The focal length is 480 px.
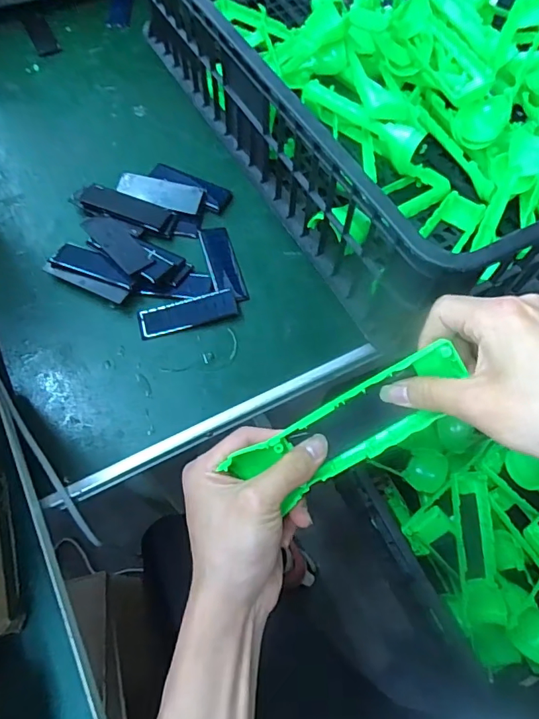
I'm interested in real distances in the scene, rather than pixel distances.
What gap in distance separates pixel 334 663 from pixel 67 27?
0.88 metres

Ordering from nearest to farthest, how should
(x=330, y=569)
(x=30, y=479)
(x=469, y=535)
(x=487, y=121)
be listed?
(x=30, y=479)
(x=487, y=121)
(x=469, y=535)
(x=330, y=569)

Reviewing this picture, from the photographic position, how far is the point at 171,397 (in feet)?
1.37

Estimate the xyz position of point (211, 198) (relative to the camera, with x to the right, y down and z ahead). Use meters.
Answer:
(-0.062, -0.172, 0.510)

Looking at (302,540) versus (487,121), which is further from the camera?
(302,540)

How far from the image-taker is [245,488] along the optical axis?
0.935 ft

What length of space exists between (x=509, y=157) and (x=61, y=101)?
0.52 metres

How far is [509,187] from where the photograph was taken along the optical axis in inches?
18.40

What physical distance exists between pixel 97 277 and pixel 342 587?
0.88m

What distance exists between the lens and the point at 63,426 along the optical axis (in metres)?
0.40

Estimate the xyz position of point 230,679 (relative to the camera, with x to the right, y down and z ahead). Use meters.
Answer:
(-0.022, 0.176, 0.262)

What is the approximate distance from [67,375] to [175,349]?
9.7 cm

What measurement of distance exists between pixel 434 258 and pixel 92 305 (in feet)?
1.02

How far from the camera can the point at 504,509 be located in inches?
22.00

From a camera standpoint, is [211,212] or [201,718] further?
[211,212]

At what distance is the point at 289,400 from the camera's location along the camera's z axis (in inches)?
16.75

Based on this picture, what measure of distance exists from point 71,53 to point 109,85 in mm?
88

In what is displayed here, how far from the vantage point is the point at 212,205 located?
20.06 inches

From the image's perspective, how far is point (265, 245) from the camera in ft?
1.61

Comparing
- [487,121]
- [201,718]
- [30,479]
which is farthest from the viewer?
[487,121]

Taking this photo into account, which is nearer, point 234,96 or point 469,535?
point 234,96

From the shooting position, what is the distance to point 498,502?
552 millimetres

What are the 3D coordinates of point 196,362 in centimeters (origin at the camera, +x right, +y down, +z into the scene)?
(-6.6, 0.3, 43.2)
